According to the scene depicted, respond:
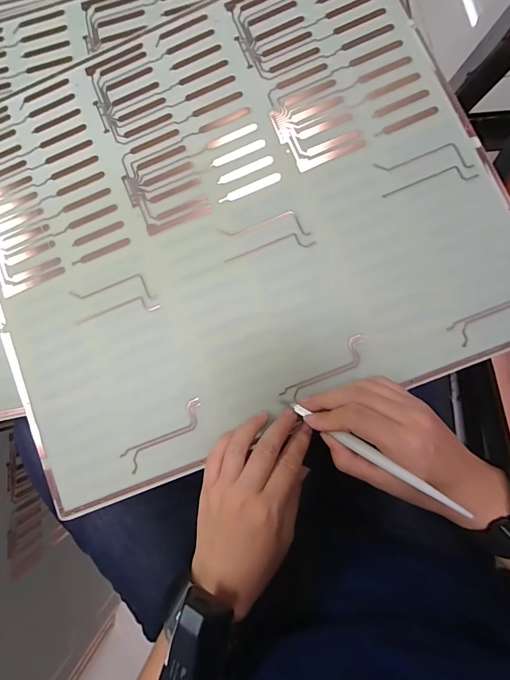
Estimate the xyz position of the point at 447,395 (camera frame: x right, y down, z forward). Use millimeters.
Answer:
(295, 84, 621)

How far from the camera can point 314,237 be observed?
339mm

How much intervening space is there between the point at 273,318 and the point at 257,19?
0.305 meters

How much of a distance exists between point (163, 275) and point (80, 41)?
0.912 feet

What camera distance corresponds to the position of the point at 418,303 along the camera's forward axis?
13.47 inches

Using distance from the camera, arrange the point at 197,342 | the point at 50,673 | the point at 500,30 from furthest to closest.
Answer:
the point at 50,673
the point at 500,30
the point at 197,342

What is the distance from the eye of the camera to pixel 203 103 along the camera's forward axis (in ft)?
1.132

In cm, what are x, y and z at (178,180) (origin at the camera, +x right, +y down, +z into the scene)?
(-7.9, -16.0, 34.0)

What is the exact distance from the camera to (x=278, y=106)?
0.346 meters

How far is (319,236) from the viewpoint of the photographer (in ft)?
1.112

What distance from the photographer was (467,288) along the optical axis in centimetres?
34.7

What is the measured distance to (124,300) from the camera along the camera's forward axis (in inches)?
13.14

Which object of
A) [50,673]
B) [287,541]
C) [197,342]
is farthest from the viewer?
[50,673]

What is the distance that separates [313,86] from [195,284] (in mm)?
226

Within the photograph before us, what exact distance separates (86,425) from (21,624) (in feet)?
1.264

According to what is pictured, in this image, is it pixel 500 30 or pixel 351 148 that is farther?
pixel 500 30

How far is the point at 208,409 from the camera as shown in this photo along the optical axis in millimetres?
332

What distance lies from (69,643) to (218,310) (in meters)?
0.644

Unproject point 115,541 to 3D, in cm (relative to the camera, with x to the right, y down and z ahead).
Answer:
(-14.1, 19.7, 34.7)

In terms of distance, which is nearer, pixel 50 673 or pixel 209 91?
pixel 209 91

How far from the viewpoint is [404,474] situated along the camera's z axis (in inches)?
10.71

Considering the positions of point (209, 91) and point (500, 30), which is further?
point (500, 30)

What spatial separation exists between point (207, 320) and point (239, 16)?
312 millimetres
